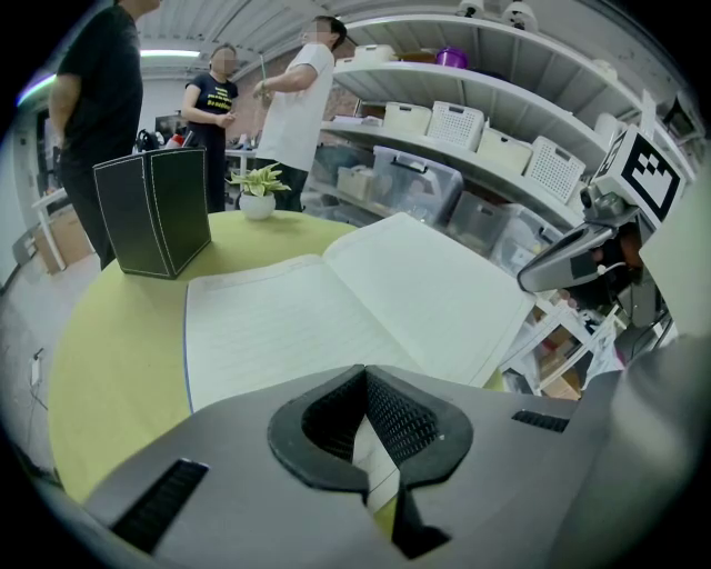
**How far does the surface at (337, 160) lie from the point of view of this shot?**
91.2 centimetres.

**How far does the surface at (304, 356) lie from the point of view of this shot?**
10.9 centimetres.

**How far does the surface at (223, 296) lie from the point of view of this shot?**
12.1 centimetres.

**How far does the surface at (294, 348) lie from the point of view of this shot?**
11.1 centimetres.

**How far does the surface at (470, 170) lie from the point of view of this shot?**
76.6 centimetres.

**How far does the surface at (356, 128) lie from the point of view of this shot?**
78.0 centimetres.

